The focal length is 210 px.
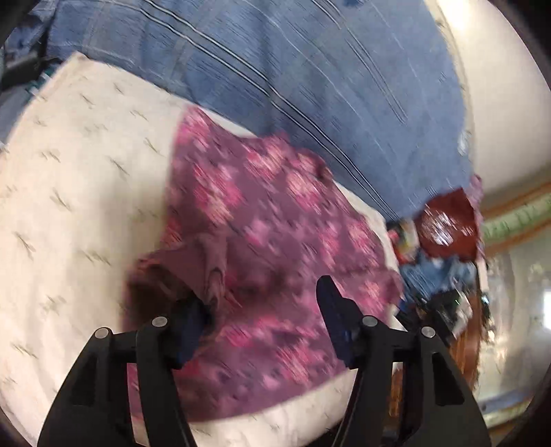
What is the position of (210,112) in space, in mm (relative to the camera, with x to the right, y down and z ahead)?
(-80, -163, 262)

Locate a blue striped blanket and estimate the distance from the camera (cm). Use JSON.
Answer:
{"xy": [310, 79], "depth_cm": 24.5}

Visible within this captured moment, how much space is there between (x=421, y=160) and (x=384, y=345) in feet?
1.769

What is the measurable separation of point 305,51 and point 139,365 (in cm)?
33.6

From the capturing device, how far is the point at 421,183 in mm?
487

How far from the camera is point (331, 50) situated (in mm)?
208

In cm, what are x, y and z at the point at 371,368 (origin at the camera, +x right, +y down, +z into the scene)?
(3.3, 4.5, 5.0)

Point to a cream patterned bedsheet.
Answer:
[79, 179]

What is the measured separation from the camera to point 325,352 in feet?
0.687

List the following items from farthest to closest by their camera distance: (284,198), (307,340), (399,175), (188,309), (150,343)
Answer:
(399,175), (284,198), (307,340), (188,309), (150,343)

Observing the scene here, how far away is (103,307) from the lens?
0.402 feet

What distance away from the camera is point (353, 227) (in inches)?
13.93

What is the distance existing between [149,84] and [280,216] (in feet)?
0.808

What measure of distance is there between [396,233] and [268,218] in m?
0.530

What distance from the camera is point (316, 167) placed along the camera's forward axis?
339 millimetres

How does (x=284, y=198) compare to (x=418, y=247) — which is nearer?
(x=284, y=198)

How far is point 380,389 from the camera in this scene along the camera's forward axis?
0.137 feet

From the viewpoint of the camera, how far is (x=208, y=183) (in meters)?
0.199

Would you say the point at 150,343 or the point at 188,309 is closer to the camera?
the point at 150,343
